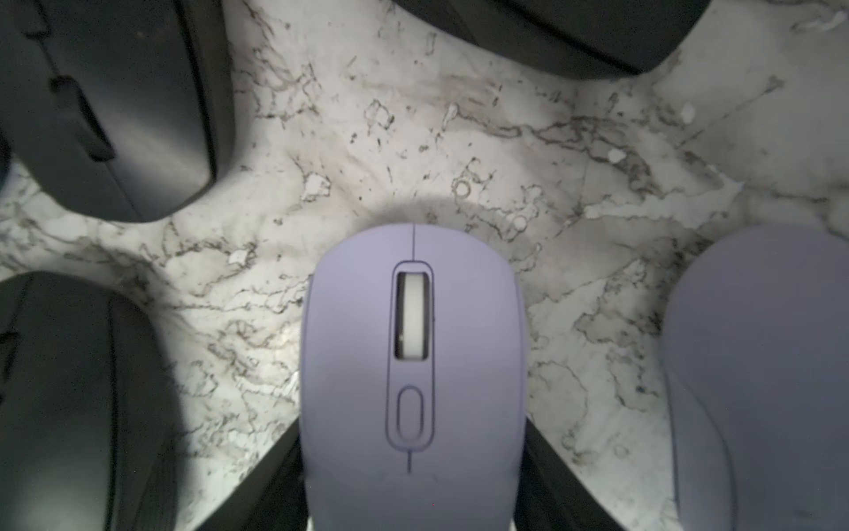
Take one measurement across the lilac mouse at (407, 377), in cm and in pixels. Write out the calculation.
Physical size ~ 5.2 cm
Edges: (300, 377), (525, 379)
Size in the image = sqrt((525 - 300)**2 + (379 - 377)**2) = 225 px
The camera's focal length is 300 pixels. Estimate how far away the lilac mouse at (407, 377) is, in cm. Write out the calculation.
Depth = focal length * physical size / size in the image = 300 * 5.2 / 225 = 6.9 cm
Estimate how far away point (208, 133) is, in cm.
7.9
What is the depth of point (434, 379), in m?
0.068
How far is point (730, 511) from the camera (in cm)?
8.1
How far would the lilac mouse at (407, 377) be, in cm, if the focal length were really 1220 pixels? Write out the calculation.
Depth = focal length * physical size / size in the image = 1220 * 5.2 / 225 = 28.2 cm
